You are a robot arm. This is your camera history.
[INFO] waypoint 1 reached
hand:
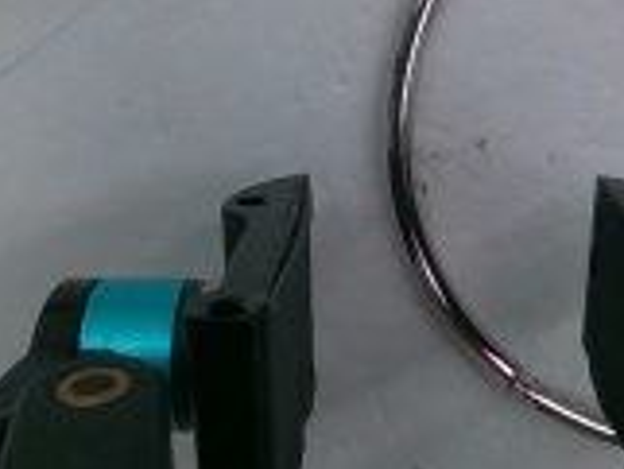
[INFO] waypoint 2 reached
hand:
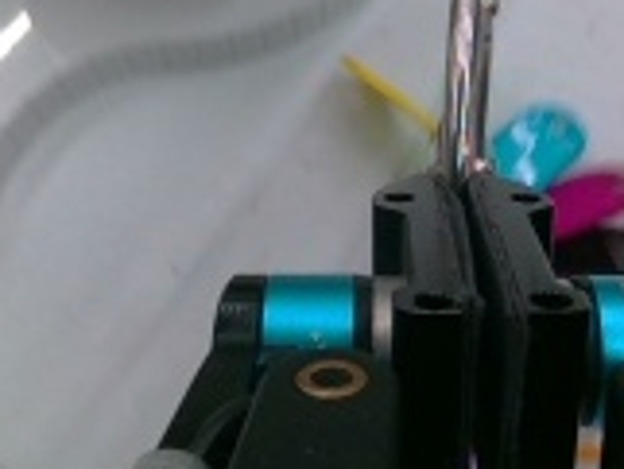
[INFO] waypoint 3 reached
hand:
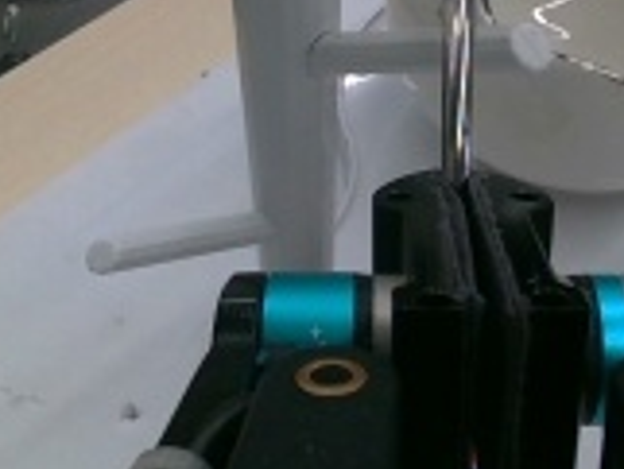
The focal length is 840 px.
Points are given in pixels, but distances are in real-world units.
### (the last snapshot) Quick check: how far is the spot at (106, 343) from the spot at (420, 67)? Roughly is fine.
7 inches.

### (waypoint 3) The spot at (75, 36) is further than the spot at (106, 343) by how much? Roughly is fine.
5 inches.

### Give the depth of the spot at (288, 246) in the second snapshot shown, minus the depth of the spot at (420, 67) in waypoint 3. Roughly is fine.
4 inches.

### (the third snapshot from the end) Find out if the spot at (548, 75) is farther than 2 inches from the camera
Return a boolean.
True

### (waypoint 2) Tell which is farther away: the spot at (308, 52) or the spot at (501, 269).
The spot at (308, 52).

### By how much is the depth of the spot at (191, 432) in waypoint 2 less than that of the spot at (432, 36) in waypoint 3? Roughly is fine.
2 inches.

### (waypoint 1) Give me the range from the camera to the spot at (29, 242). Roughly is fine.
4 inches.

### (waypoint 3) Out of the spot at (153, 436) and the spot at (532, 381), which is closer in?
The spot at (532, 381).

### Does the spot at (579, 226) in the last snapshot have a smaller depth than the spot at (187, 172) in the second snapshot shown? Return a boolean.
False

